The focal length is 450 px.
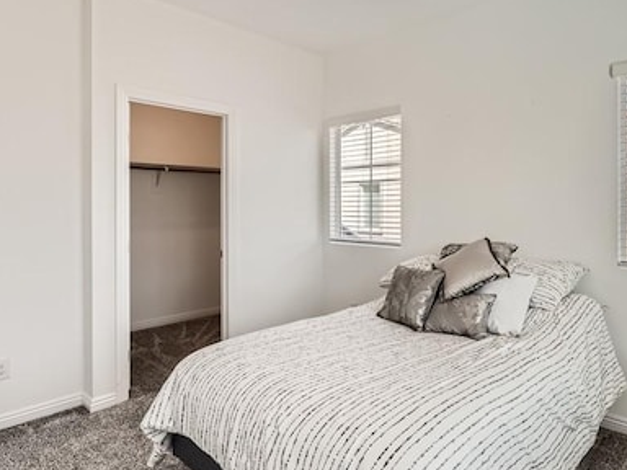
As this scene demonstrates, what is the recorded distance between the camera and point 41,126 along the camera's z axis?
308 centimetres

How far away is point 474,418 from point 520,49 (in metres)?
2.40

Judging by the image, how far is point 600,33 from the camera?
235cm

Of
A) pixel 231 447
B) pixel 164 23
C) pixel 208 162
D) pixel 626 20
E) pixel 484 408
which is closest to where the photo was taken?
pixel 484 408

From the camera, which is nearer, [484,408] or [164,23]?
[484,408]

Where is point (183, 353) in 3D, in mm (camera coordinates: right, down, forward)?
(-1082, 1016, 4225)

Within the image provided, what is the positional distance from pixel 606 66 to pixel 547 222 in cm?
99

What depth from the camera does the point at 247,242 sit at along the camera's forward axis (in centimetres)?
392

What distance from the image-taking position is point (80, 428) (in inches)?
117

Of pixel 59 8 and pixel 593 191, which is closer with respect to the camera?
pixel 593 191

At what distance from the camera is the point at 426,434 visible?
1.33m

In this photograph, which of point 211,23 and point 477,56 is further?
point 211,23

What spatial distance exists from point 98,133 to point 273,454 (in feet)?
7.99

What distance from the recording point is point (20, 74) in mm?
3000

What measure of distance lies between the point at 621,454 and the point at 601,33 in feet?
7.70

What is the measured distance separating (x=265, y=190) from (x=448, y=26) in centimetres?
200

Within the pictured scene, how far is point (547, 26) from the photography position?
2.58 m

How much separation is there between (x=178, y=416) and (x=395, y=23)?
302cm

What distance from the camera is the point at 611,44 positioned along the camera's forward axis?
2.31 meters

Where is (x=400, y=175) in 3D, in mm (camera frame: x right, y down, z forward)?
(733, -494, 3593)

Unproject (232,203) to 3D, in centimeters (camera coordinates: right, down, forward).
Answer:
(-62, -27, 381)

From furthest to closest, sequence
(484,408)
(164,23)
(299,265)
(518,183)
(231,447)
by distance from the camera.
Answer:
(299,265)
(164,23)
(518,183)
(231,447)
(484,408)

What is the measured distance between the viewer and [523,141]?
275 centimetres
